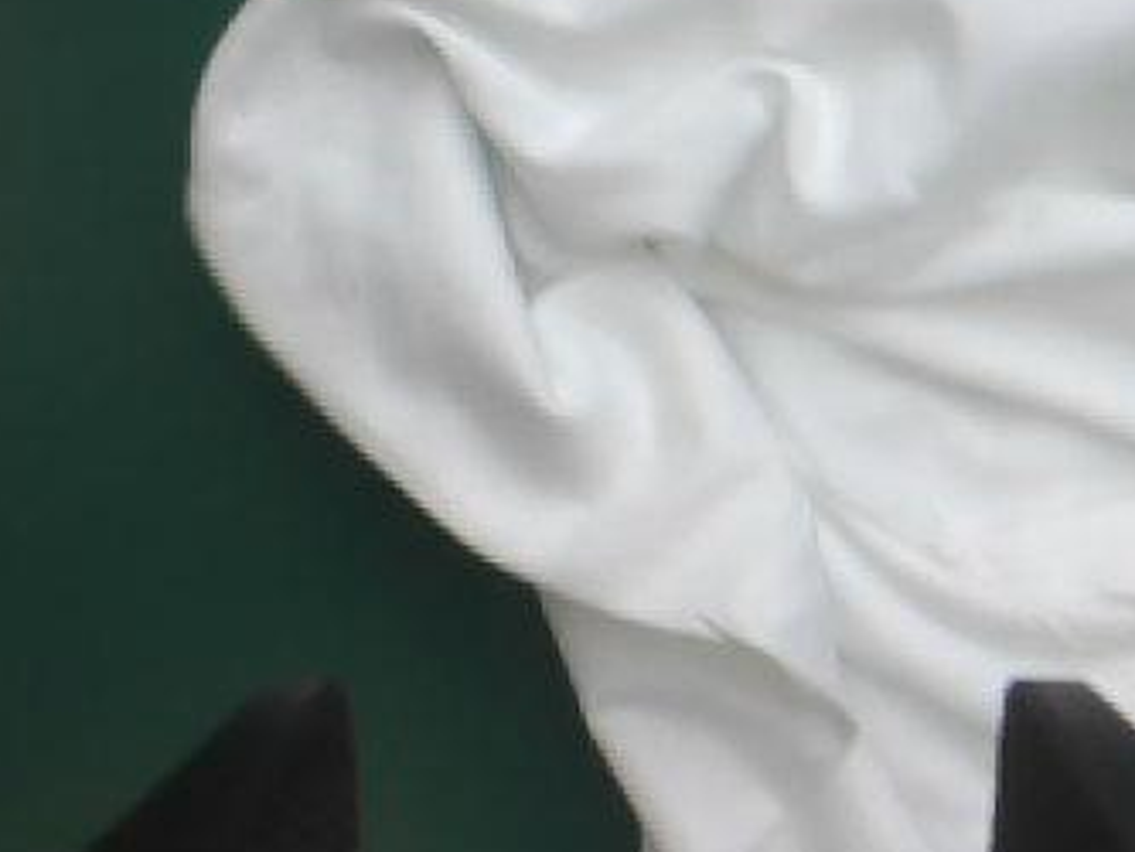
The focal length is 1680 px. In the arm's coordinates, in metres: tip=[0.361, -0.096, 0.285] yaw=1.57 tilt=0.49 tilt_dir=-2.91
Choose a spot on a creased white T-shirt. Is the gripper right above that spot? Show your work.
Creased white T-shirt: pixel (867, 267)
Going straight down, the gripper lands at: (809, 637)
Error right in the image ~ 0.013 m
Error up in the image ~ 0.070 m
Image right, in the arm's axes = (cos(yaw), sin(yaw)) = (cos(1.57), sin(1.57)) = (0.001, 1.000)
Image up, in the arm's axes = (-sin(yaw), cos(yaw)) = (-1.000, 0.001)
Move = error right * image right + error up * image up = 0.013 * (0.001, 1.000) + 0.070 * (-1.000, 0.001) = (-0.070, 0.013) m
New position = tip + move = (0.361, -0.096) + (-0.070, 0.013) = (0.291, -0.083) m
Distance to move = sqrt((-0.070)**2 + 0.013**2) = 0.071 m
Lined up (within 0.02 m)? 0.071 >= 0.02, so no
